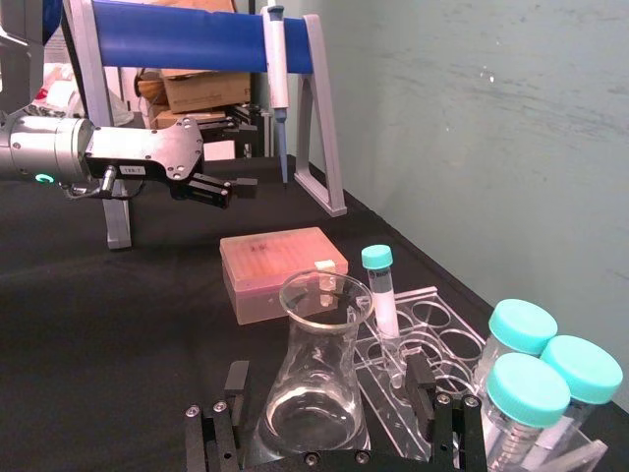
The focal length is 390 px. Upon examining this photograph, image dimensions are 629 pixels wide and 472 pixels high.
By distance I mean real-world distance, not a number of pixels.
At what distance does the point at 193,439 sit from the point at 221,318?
266 mm

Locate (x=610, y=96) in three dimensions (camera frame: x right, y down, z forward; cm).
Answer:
(41.0, -19.3, 52.8)

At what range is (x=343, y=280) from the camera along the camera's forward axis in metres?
0.20

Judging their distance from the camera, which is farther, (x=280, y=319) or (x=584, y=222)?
(x=584, y=222)

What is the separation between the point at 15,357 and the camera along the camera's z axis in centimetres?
32.4

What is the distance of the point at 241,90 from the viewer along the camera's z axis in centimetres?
175.0

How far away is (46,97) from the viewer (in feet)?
3.73

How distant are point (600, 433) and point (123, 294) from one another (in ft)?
1.46

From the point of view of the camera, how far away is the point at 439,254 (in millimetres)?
898

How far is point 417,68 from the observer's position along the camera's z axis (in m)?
0.86

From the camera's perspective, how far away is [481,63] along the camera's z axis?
70.9 cm

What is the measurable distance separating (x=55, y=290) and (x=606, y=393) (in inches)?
18.30

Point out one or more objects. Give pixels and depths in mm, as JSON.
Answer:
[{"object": "pipette", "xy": [277, 69], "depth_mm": 489}]

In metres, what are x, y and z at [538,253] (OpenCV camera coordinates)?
(0.392, 0.028, 0.669)

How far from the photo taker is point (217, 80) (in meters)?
1.70

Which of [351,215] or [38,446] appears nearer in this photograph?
[38,446]

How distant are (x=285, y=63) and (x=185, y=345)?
1.179 ft

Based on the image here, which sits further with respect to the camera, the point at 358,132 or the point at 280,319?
the point at 358,132
